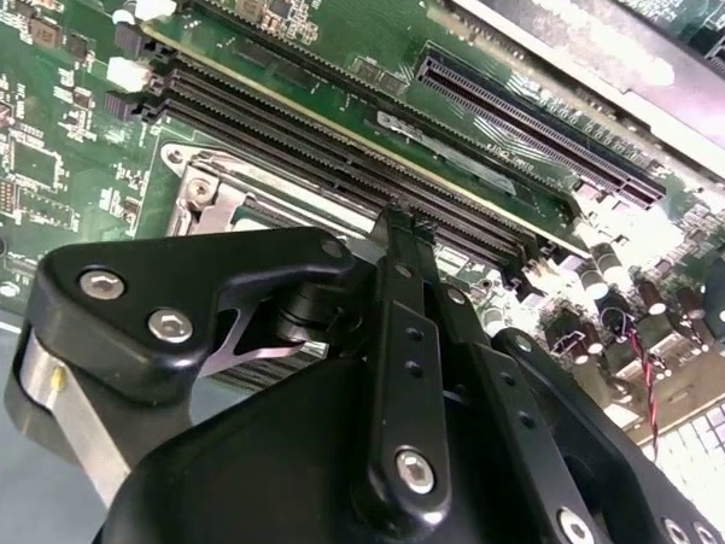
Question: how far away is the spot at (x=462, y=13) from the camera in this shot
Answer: About 7.0 centimetres.

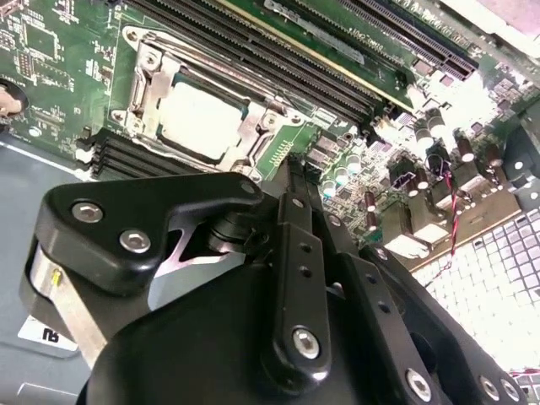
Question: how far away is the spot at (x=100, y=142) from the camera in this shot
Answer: About 21.2 centimetres.

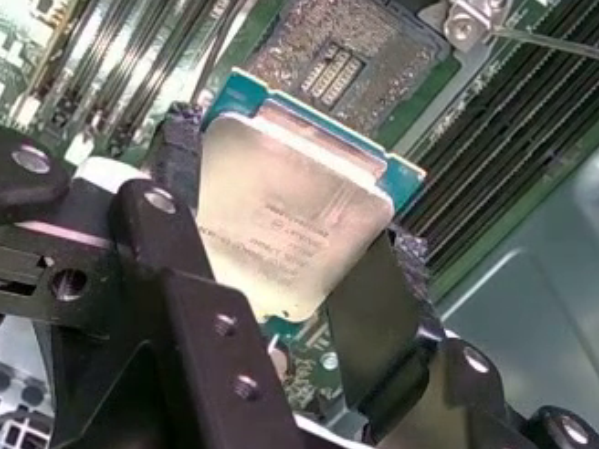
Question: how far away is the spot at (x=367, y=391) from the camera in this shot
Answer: About 13.3 centimetres.

